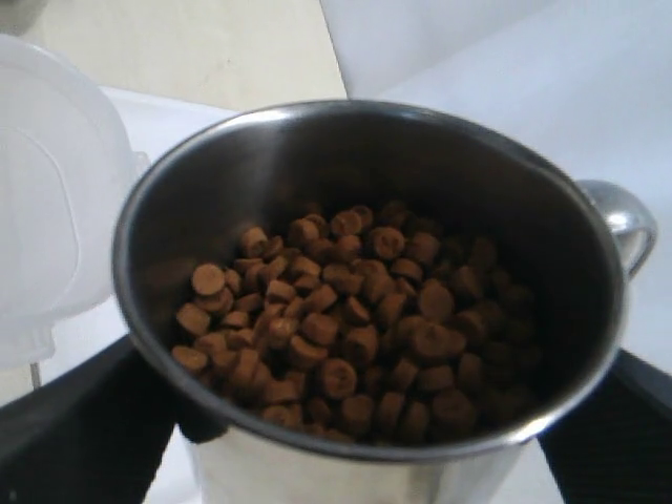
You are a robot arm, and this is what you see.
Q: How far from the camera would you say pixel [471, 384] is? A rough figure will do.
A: It's 0.10 meters away.
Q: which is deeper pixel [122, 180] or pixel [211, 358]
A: Pixel [122, 180] is deeper.
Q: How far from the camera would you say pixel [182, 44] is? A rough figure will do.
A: The depth is 0.41 meters.
